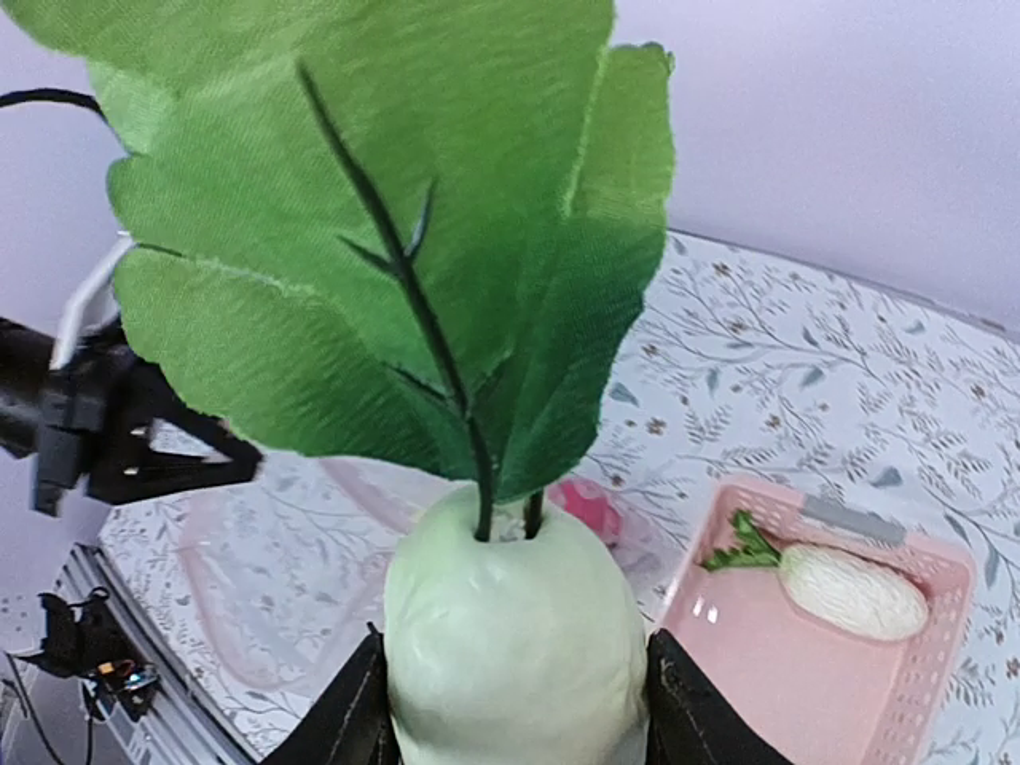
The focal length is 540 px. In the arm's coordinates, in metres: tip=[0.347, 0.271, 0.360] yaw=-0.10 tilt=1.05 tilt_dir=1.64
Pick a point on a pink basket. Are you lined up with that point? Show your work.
Pink basket: pixel (834, 697)
Spot straight below the gripper: (519, 657)
Offset right in the image ≈ 0.146 m
Offset up in the image ≈ -0.038 m
Image right, in the arm's axes = (cos(yaw), sin(yaw)) = (cos(-0.10), sin(-0.10)) = (0.995, -0.100)
Image up, in the arm's axes = (-sin(yaw), cos(yaw)) = (0.100, 0.995)
Move = offset right * image right + offset up * image up = 0.146 * (0.995, -0.100) + (-0.038) * (0.100, 0.995) = (0.141, -0.052) m
New position = tip + move = (0.347, 0.271) + (0.141, -0.052) = (0.488, 0.219) m
Length of the move = sqrt(0.141^2 + (-0.052)^2) = 0.150 m
Lined up (within 0.02 m)? 0.150 >= 0.02, so no
